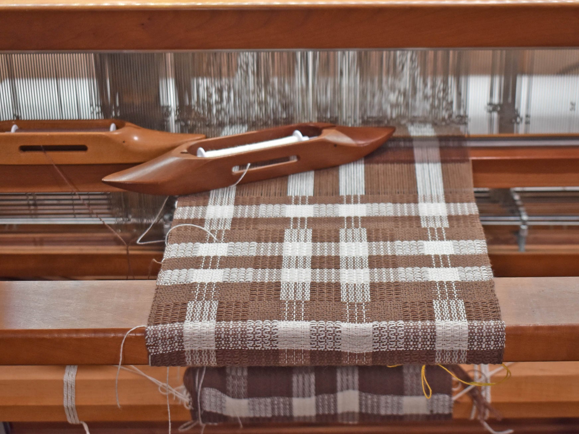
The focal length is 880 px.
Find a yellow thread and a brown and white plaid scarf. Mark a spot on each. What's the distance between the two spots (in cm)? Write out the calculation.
Yellow thread: pixel (455, 378), depth ≈ 83.5 cm
Brown and white plaid scarf: pixel (333, 269), depth ≈ 77.5 cm
Offset across the image ≈ 15.8 cm
Depth offset = 83.5 − 77.5 = 6.0 cm
Straight-line distance = √(offset across the image² + depth offset²) = √(15.8² + 6.0²) = 16.9 cm
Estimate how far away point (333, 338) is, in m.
0.728
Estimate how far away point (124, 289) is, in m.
0.794
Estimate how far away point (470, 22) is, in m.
0.825
